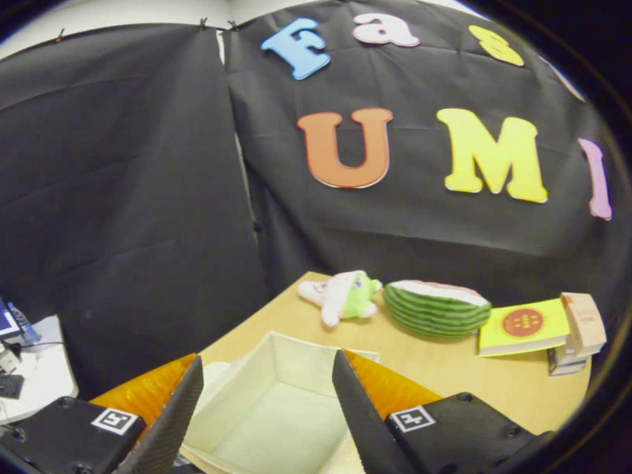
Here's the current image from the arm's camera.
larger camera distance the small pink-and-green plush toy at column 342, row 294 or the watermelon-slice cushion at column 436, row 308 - the small pink-and-green plush toy
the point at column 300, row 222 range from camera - 96 cm
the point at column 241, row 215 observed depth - 98 cm
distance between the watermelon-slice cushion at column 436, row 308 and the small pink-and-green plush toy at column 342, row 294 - 26 cm
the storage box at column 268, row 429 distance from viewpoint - 32 cm
